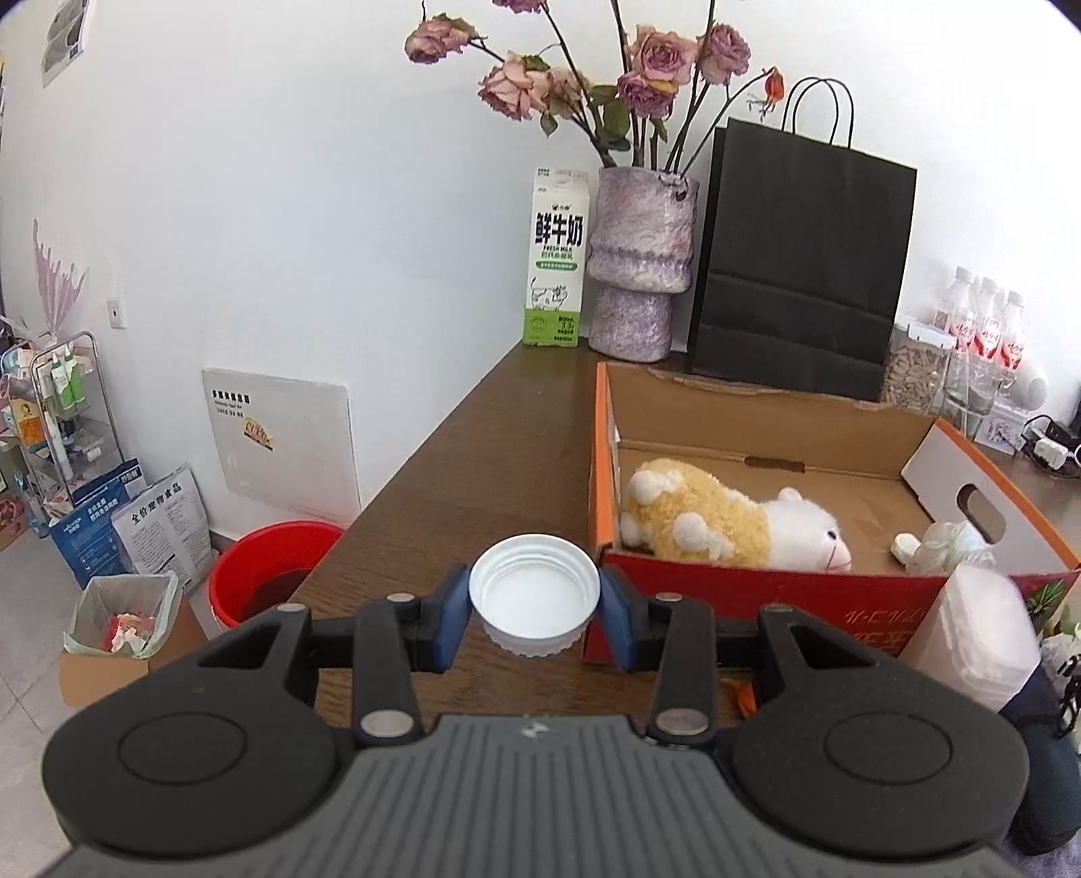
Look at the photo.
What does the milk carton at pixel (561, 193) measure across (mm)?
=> Maybe 71 millimetres.
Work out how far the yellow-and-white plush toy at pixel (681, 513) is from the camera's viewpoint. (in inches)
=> Looks like 9.8 inches.
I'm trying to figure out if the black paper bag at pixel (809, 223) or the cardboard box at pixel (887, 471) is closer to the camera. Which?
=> Looks like the cardboard box.
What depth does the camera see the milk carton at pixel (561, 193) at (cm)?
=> The depth is 57.2 centimetres.
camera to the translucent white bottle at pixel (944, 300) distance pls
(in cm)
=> 53.9 centimetres, roughly.
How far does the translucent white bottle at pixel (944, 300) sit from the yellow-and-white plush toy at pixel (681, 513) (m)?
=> 0.653 metres or so.
